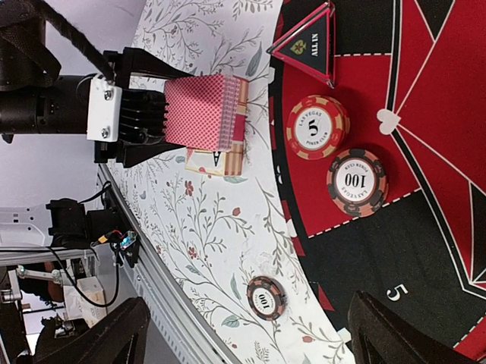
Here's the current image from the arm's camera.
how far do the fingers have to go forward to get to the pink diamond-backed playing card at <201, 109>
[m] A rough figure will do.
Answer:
0.15m.
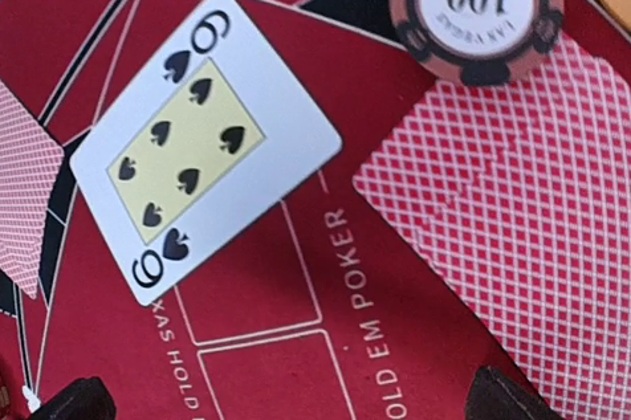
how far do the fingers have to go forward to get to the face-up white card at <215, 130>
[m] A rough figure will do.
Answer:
0.06m.
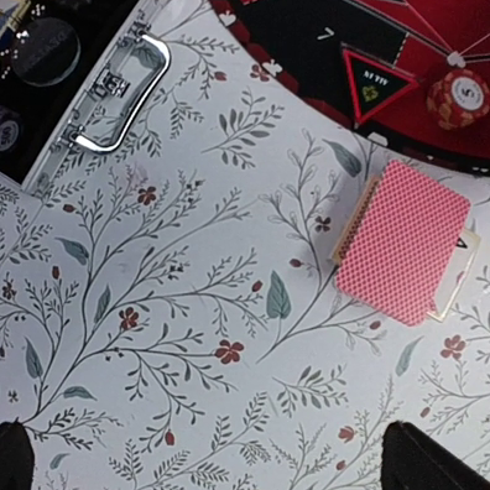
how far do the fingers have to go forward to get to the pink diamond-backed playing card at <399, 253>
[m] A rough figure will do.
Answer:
0.15m.
